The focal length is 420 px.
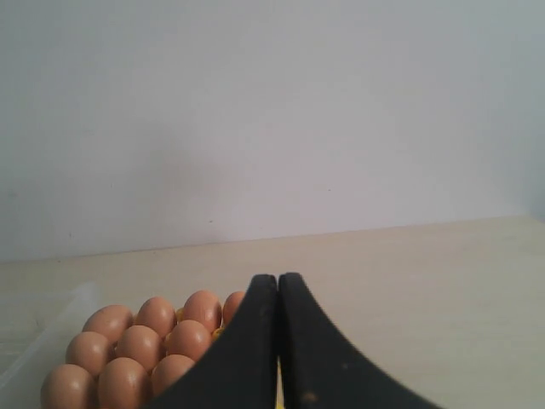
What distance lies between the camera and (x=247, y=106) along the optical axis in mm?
656

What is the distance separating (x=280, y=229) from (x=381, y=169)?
0.20 metres

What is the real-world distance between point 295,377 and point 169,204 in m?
0.67

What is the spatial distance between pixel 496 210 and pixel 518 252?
12.5 centimetres

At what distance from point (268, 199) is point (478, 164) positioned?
1.140 ft

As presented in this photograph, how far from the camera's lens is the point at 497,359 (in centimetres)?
41.8

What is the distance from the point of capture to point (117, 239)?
2.426ft

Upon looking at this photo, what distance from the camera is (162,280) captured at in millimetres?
634

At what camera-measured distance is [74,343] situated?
15.26 inches

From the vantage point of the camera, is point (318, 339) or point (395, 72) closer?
point (318, 339)

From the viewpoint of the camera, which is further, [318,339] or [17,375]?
[17,375]

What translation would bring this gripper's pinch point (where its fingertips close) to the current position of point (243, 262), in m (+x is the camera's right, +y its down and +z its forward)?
(-0.045, 0.084, 0.545)

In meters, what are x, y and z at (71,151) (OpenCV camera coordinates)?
(-0.321, -0.060, 0.682)

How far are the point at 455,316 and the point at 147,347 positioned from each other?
339 mm

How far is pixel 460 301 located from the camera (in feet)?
1.68

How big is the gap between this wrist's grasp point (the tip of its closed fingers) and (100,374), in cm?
30.1

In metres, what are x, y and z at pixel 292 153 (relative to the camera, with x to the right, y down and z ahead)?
(0.035, -0.057, 0.683)

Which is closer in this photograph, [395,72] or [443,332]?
[443,332]

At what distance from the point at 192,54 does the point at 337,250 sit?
0.38m

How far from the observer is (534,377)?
39.0 centimetres

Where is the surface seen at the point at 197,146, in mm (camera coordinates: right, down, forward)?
(-120, -69, 679)

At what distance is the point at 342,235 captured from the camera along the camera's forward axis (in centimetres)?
72.2

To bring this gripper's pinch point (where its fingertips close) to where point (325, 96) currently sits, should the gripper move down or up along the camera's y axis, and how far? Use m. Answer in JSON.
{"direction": "up", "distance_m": 0.176}

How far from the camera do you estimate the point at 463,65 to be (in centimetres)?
63.4

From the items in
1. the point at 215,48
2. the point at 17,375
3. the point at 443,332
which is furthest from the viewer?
the point at 215,48

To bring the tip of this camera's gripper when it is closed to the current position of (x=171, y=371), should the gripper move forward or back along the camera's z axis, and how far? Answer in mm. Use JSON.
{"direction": "forward", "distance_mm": 223}

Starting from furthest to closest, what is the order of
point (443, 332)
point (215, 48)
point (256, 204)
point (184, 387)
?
point (256, 204) > point (215, 48) > point (443, 332) > point (184, 387)
